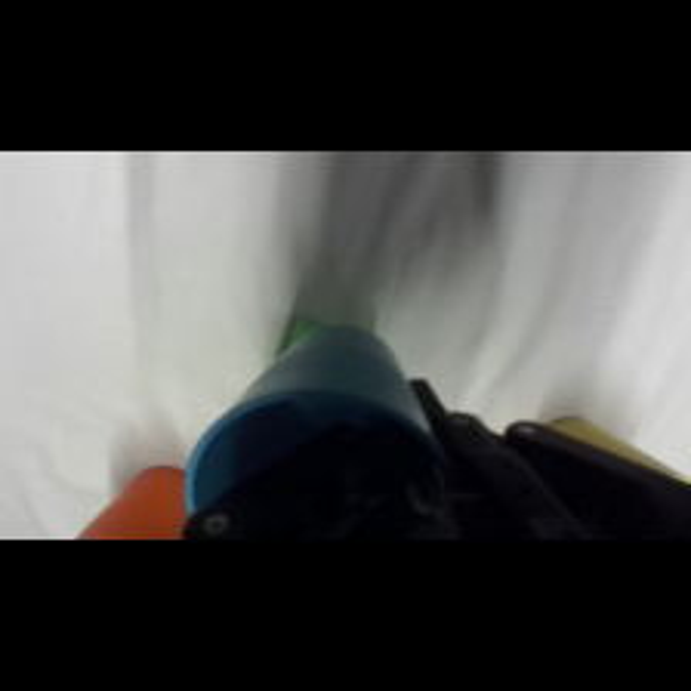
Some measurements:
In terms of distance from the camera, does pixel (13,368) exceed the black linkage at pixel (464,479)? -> Yes
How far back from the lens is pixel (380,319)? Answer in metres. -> Around 0.257 metres
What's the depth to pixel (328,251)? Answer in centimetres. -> Around 24.2 centimetres
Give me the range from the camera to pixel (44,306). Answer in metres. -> Around 0.250 metres
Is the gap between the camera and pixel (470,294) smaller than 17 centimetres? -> No
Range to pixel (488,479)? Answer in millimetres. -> Around 87 millimetres
